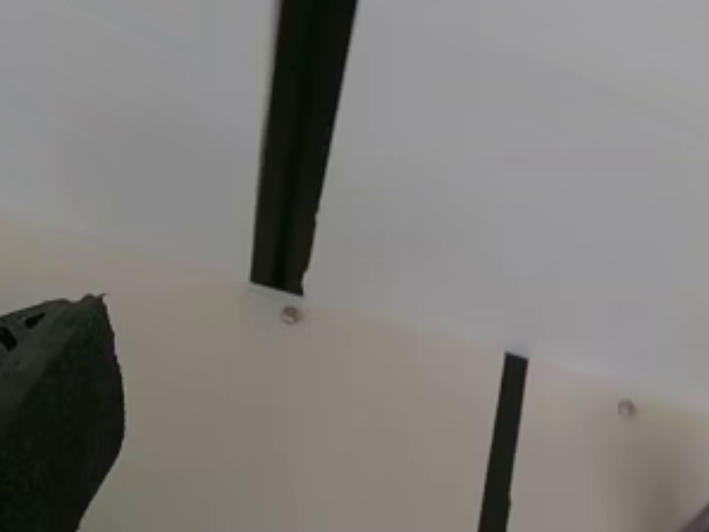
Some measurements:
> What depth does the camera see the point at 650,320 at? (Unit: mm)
631 mm
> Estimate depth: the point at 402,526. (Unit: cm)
60.6 cm
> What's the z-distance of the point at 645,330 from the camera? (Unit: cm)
64.1 cm
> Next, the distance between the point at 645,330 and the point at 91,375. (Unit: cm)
57.8 cm
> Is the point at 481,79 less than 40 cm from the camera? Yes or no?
no
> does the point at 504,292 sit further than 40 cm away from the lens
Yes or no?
yes
